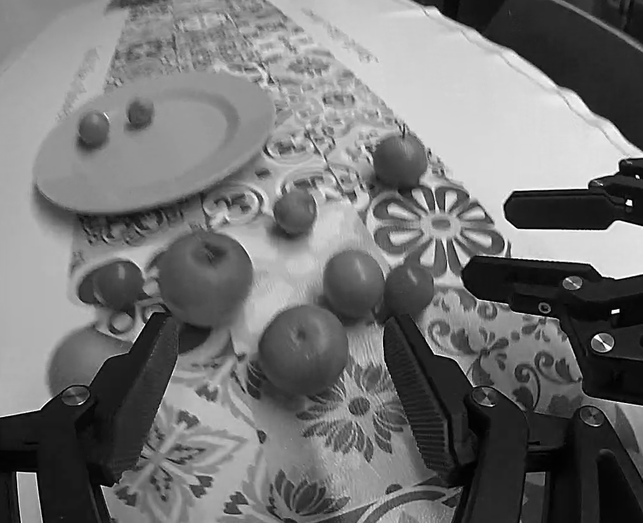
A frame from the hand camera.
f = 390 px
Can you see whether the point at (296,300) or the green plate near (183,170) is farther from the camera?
the green plate near (183,170)
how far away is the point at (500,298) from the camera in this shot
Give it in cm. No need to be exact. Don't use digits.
fourteen centimetres
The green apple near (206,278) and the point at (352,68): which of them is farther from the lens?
the point at (352,68)
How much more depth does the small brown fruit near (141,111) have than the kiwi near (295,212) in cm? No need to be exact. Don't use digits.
eight centimetres
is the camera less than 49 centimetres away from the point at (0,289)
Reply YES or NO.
YES
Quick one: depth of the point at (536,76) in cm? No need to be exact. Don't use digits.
forty-four centimetres
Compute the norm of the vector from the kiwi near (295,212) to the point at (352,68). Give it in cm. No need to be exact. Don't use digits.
twenty-seven centimetres
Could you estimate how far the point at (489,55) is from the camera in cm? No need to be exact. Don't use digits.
forty-nine centimetres
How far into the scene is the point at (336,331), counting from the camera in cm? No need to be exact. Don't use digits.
seventeen centimetres
